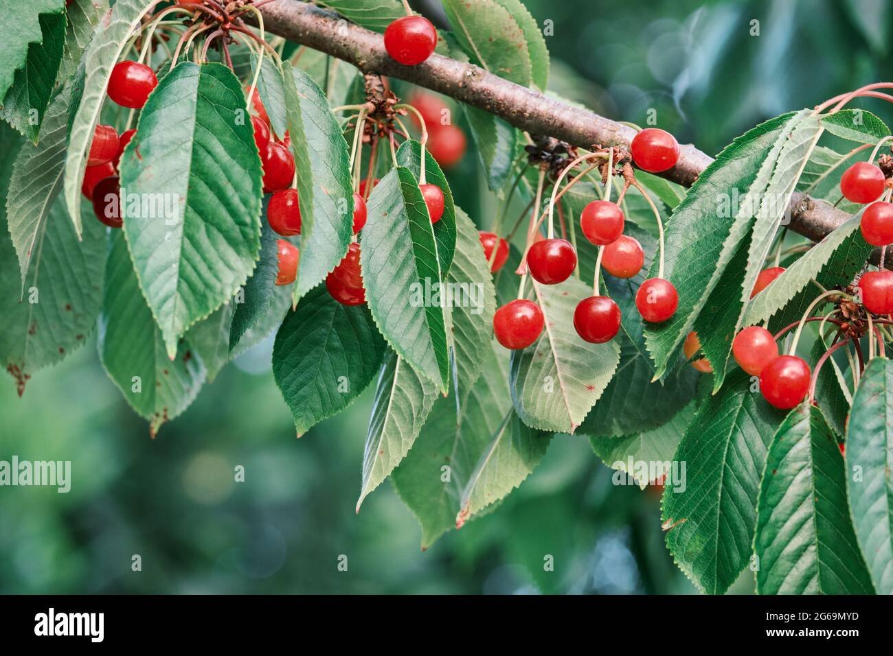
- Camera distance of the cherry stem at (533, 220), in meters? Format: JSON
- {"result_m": 0.473}
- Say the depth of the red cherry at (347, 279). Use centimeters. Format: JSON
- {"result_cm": 43.7}
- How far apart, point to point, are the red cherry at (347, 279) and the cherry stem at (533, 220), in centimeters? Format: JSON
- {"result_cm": 8.1}
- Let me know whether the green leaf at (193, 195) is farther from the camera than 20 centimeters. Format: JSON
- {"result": true}
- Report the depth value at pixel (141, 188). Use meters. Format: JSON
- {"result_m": 0.376}
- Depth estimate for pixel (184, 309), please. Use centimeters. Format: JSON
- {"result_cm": 37.1}
